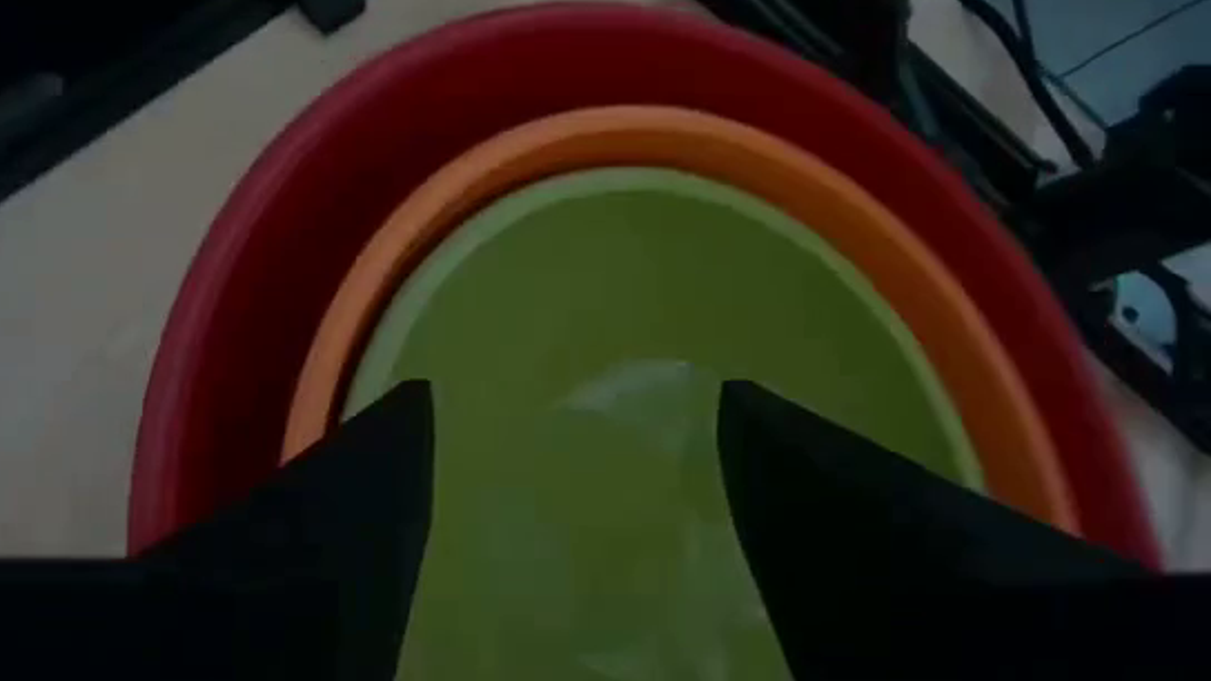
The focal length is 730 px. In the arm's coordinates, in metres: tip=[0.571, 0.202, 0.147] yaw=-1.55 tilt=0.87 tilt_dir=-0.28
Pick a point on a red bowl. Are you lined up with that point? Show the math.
Red bowl: pixel (510, 67)
Going straight down, the gripper lands at: (385, 529)
Offset right in the image ≈ 0.006 m
Offset up in the image ≈ 0.106 m
Image right, in the arm's axes = (cos(yaw), sin(yaw)) = (cos(-1.55), sin(-1.55)) = (0.021, -1.000)
Image up, in the arm's axes = (-sin(yaw), cos(yaw)) = (1.000, 0.021)
Move = offset right * image right + offset up * image up = 0.006 * (0.021, -1.000) + 0.106 * (1.000, 0.021) = (0.106, -0.004) m
Goal = tip + move = (0.571, 0.202) + (0.106, -0.004) = (0.677, 0.198) m
Length of the move = sqrt(0.106^2 + (-0.004)^2) = 0.106 m
Lined up (within 0.02 m)? 0.106 >= 0.02, so no
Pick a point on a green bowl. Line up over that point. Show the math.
Green bowl: pixel (628, 285)
Going straight down, the gripper lands at: (385, 529)
Offset right in the image ≈ 0.050 m
Offset up in the image ≈ 0.059 m
Image right, in the arm's axes = (cos(yaw), sin(yaw)) = (cos(-1.55), sin(-1.55)) = (0.021, -1.000)
Image up, in the arm's axes = (-sin(yaw), cos(yaw)) = (1.000, 0.021)
Move = offset right * image right + offset up * image up = 0.050 * (0.021, -1.000) + 0.059 * (1.000, 0.021) = (0.060, -0.049) m
Goal = tip + move = (0.571, 0.202) + (0.060, -0.049) = (0.631, 0.153) m
Length of the move = sqrt(0.060^2 + (-0.049)^2) = 0.077 m
Lined up before the move (within 0.02 m)? 0.077 >= 0.02, so no
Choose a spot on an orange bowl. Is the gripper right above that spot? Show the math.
Orange bowl: pixel (762, 161)
Going straight down, the gripper lands at: (385, 529)
Offset right in the image ≈ 0.078 m
Offset up in the image ≈ 0.088 m
Image right, in the arm's axes = (cos(yaw), sin(yaw)) = (cos(-1.55), sin(-1.55)) = (0.021, -1.000)
Image up, in the arm's axes = (-sin(yaw), cos(yaw)) = (1.000, 0.021)
Move = offset right * image right + offset up * image up = 0.078 * (0.021, -1.000) + 0.088 * (1.000, 0.021) = (0.090, -0.076) m
Goal = tip + move = (0.571, 0.202) + (0.090, -0.076) = (0.661, 0.126) m
Length of the move = sqrt(0.090^2 + (-0.076)^2) = 0.118 m
Lined up (within 0.02 m)? 0.118 >= 0.02, so no
